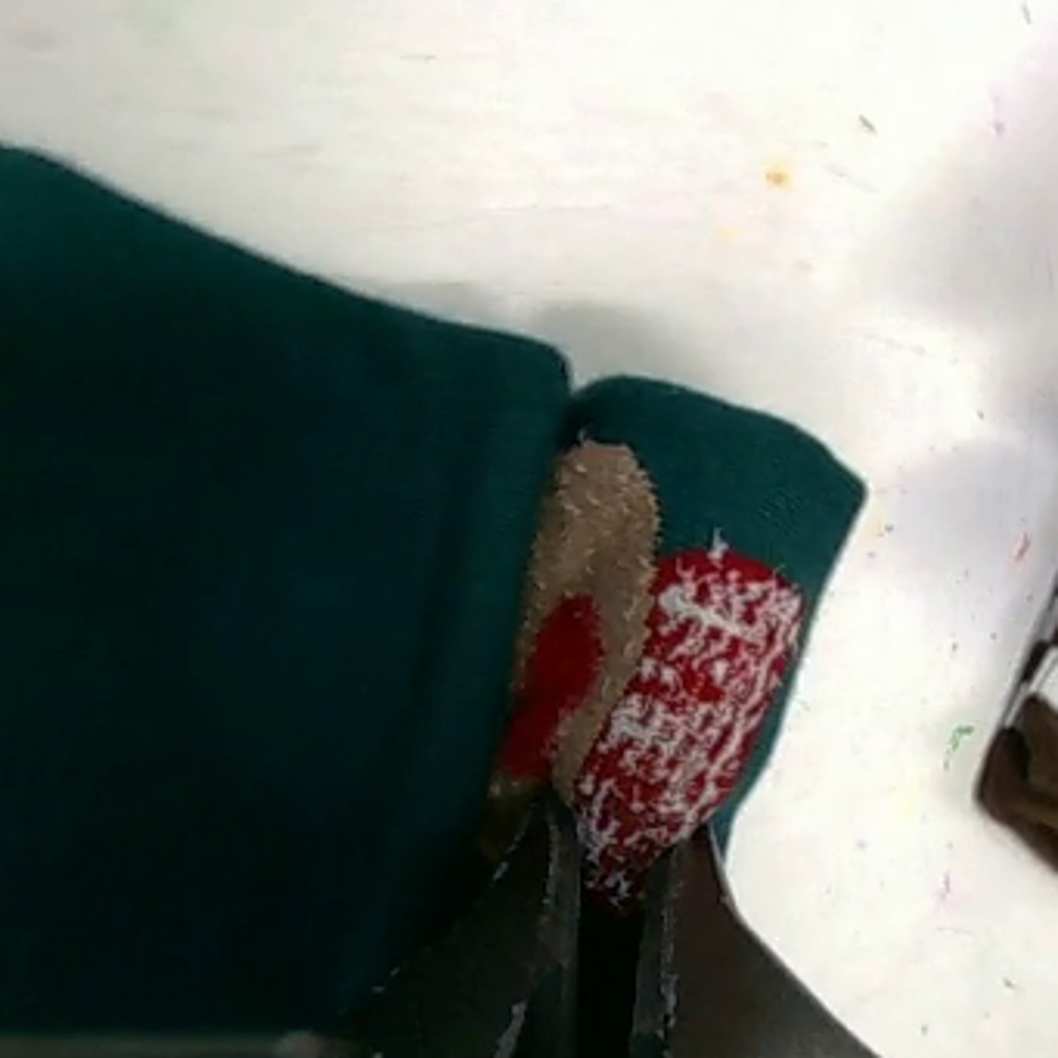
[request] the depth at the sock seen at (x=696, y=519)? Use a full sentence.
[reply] The depth of the sock seen at (x=696, y=519) is 13.3 centimetres.
